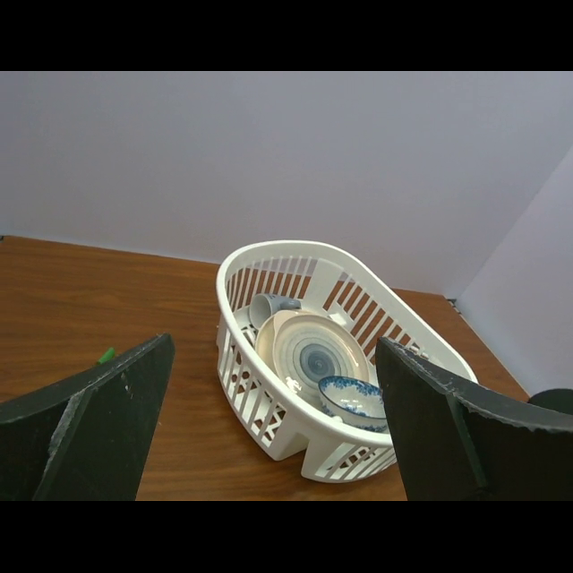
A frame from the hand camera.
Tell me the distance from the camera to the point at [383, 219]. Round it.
Approximately 85 cm

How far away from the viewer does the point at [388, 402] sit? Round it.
Approximately 13 cm

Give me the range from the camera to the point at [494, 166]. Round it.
Approximately 83 cm

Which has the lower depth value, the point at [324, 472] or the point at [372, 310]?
The point at [324, 472]

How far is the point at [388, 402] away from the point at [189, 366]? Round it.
Approximately 48 cm

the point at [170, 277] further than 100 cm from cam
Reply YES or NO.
NO

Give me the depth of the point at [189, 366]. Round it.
Approximately 56 cm

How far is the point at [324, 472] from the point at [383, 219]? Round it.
Approximately 60 cm

